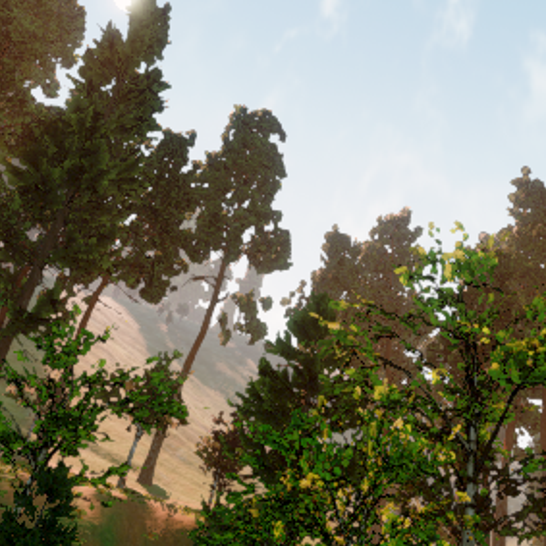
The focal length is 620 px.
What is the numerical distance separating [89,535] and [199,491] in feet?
82.4

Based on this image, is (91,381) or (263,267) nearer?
(91,381)

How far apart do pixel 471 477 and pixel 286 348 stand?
42.2 feet

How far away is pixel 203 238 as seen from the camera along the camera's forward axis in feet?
153

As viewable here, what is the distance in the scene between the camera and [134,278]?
1751 inches

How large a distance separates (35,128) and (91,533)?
2285 centimetres

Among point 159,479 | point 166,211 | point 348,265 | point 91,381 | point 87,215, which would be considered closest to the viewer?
point 91,381

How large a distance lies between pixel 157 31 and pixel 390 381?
36.4 m

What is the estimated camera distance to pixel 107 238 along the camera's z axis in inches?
1565

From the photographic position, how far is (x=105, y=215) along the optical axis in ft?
141

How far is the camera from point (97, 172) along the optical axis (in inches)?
1595

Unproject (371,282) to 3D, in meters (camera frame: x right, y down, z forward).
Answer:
(9.73, 0.41, 60.50)

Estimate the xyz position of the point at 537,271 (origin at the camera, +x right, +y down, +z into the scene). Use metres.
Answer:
(23.47, -0.44, 53.30)

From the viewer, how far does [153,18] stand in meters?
47.3

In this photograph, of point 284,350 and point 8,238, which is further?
point 8,238

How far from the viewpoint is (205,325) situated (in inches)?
1973

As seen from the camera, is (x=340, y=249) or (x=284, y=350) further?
(x=340, y=249)

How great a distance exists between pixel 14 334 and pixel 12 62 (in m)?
18.9

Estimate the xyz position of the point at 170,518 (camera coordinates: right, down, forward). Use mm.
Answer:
(-4711, 11402, 34168)

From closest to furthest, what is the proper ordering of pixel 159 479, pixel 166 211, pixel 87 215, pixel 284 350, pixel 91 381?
pixel 91 381, pixel 284 350, pixel 87 215, pixel 166 211, pixel 159 479

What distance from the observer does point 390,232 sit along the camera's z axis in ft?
213

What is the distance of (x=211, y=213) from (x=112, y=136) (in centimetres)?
920

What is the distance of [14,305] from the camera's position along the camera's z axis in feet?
122
